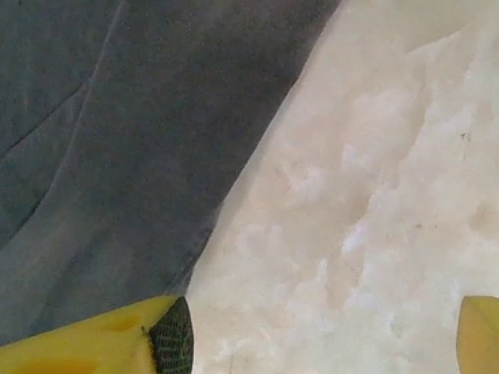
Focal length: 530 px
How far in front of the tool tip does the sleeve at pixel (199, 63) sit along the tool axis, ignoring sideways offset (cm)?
Approx. 15.5 cm.

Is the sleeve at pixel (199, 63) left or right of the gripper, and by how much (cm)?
5.3 cm left to line up with the sleeve at pixel (199, 63).

